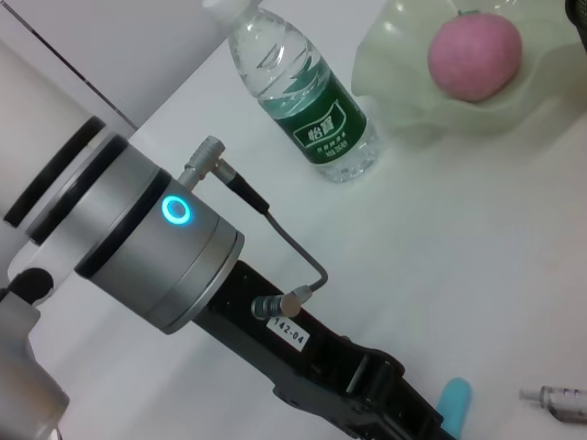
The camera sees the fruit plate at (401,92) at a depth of 52 cm.
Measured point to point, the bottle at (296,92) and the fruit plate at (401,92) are 9 cm apart.
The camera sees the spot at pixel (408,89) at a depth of 53 cm.
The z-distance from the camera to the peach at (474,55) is 47 cm.
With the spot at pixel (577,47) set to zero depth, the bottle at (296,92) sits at 9 cm.
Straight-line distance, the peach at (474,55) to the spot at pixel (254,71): 16 cm.
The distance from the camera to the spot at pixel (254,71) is 48 cm.
